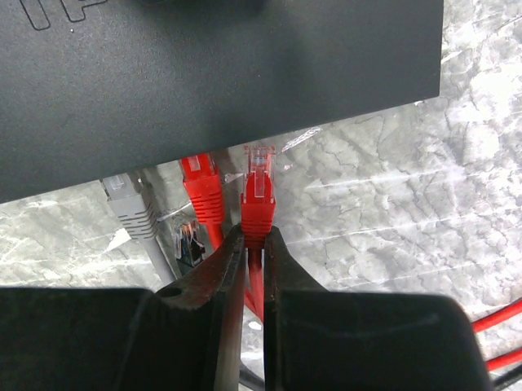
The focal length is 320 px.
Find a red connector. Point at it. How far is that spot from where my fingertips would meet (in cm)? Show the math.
Where the fingertips would meet: at (255, 233), depth: about 14.9 cm
Red connector: at (201, 182), depth: about 12.0 cm
Ahead = object depth - fingertip depth = 12.0 - 14.9 = -2.9 cm
Right of the fingertips: about -1.9 cm
Down from the fingertips: about -2.3 cm
Straight-line distance = sqrt(ahead^2 + right^2 + down^2) = sqrt((-2.9)^2 + (-1.9)^2 + (-2.3)^2) = 4.2 cm
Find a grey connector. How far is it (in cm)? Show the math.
Position in the image: (129, 199)
Edges: (129, 235), (156, 219)
Span in the image = sqrt((156 - 129)^2 + (235 - 219)^2) = 31 px
True span: about 1.2 cm
Distance = focal length * true span / span in the image = 320 * 1.2 / 31 = 12.4 cm
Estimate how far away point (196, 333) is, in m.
0.05
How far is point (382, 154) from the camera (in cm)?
14.2
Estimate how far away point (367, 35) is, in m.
0.10
